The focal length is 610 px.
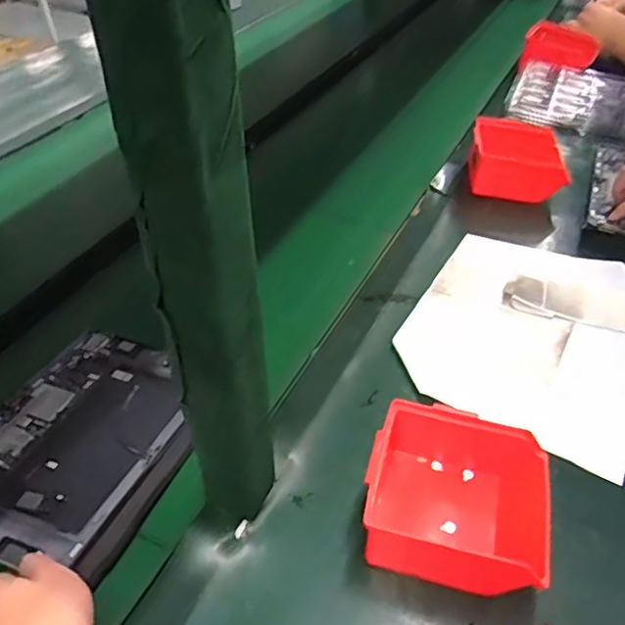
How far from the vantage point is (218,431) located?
0.43 m

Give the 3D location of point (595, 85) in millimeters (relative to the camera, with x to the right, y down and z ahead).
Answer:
(569, -457, 1228)

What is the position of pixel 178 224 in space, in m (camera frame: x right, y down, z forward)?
(-0.068, -0.045, 0.310)

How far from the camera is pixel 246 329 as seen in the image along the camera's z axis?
37.1 cm

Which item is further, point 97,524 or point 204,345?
point 97,524

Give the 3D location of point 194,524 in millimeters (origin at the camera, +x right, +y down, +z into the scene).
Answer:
(-95, 171, 491)

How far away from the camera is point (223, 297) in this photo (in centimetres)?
34.3

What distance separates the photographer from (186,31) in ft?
0.81

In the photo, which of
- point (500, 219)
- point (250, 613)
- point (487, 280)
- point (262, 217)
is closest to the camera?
point (250, 613)

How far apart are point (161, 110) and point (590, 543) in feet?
1.52

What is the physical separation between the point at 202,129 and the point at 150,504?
1.088 ft

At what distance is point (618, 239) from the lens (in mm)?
793

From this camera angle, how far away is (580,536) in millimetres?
500

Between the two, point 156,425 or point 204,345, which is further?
point 156,425

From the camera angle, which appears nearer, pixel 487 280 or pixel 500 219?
pixel 487 280

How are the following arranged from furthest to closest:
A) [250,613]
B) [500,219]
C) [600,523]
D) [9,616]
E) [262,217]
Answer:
[262,217], [500,219], [600,523], [250,613], [9,616]

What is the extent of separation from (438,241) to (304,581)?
0.53 meters

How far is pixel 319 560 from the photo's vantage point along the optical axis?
1.581 ft

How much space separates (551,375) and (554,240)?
0.914 feet

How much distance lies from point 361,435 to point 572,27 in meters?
1.21

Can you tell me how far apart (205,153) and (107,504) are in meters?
0.33

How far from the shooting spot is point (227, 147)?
0.989 feet

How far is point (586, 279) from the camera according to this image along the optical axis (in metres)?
0.74
